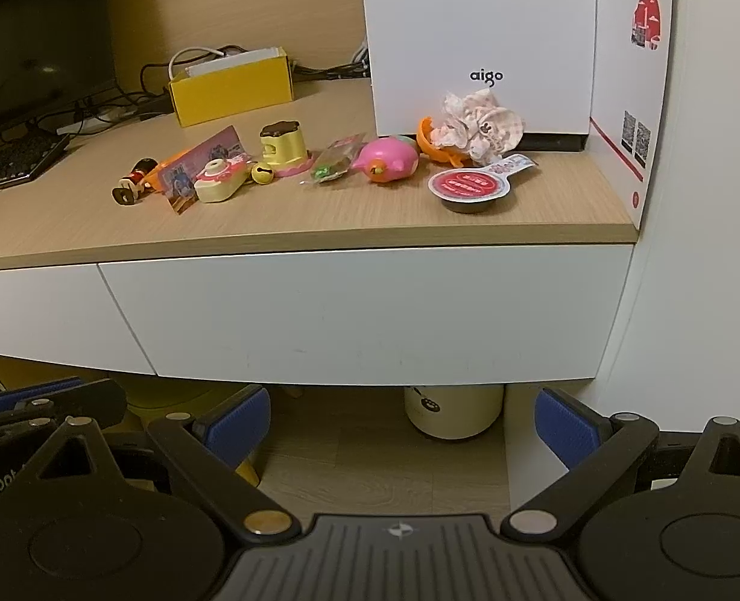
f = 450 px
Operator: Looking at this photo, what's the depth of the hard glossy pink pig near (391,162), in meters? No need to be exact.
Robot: 0.37
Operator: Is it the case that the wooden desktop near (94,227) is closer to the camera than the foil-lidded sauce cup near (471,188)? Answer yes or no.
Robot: no
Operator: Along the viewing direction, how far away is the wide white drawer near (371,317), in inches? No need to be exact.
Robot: 15
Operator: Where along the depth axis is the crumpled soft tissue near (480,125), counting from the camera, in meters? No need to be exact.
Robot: 0.37
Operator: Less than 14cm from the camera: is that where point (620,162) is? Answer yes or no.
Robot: no
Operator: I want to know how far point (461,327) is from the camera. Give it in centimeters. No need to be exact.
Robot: 38
